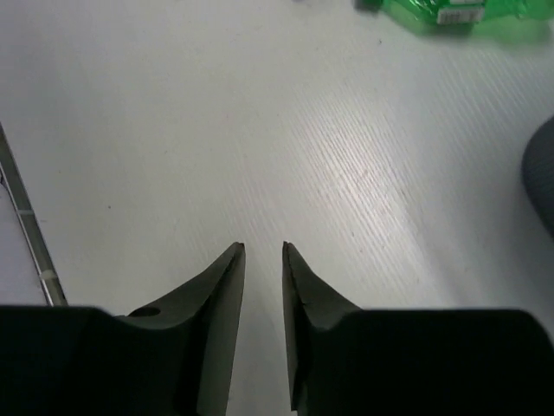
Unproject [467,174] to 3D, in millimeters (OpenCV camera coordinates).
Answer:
(149, -30, 265)

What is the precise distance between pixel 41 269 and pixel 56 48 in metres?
0.207

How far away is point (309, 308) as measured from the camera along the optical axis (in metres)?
0.080

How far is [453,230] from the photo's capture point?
0.262m

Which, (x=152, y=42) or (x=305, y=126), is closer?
(x=305, y=126)

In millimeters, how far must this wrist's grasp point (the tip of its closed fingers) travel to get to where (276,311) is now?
137

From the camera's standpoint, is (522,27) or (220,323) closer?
(220,323)

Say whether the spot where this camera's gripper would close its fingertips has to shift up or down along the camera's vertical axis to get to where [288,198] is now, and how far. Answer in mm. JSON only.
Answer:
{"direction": "up", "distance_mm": 28}

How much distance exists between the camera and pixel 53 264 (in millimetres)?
299

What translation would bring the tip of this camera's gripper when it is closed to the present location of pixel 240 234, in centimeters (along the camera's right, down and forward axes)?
(-2.4, 0.1, 13.1)

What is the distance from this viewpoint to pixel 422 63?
0.277 m

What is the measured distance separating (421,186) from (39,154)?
1.107ft

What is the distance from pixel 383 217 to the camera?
0.269 m

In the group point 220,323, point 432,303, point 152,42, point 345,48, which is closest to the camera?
point 220,323

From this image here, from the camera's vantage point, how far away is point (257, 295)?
0.274 metres

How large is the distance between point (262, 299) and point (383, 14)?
0.259m

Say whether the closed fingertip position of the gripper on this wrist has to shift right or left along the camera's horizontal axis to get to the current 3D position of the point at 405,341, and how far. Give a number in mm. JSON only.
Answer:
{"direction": "right", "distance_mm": 18}

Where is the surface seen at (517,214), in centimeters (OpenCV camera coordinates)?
(18.5, 0.1, 25.8)

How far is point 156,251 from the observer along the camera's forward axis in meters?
0.287

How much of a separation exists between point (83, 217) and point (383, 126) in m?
0.270

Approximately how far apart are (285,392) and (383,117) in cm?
23.4

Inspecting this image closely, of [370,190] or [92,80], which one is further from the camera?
[92,80]

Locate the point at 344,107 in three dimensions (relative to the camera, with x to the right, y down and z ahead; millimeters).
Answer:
(56, -88, 281)

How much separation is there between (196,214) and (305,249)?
0.315 ft

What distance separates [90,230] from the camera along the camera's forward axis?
296 millimetres

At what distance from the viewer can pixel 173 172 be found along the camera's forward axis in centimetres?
29.2

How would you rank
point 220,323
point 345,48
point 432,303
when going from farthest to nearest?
1. point 345,48
2. point 432,303
3. point 220,323
